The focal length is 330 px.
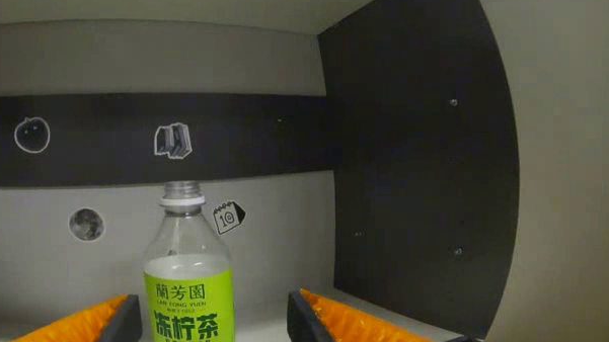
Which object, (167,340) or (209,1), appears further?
(209,1)

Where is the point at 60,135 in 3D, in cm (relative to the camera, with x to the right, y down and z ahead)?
(-25.8, -4.1, 27.2)

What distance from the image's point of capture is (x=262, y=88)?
1.336 ft

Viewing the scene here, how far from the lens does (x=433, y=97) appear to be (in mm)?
314

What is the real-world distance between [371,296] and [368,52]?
0.363 m

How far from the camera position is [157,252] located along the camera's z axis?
0.612ft

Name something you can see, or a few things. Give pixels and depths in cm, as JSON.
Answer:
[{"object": "bottle", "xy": [188, 303], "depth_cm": 18.3}]

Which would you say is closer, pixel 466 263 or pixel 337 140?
pixel 466 263

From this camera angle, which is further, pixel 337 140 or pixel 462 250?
pixel 337 140

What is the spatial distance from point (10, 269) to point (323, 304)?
0.352 metres

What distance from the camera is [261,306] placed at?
0.418 m

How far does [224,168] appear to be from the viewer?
0.374 m

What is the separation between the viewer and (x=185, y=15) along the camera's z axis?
0.340 meters

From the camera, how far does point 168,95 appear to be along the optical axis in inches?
13.23

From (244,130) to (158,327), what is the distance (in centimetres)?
27.5

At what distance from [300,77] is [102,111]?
27.1 centimetres

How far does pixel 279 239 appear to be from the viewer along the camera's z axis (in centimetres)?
42.5

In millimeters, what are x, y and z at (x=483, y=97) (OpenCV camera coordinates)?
(171, -69, 260)
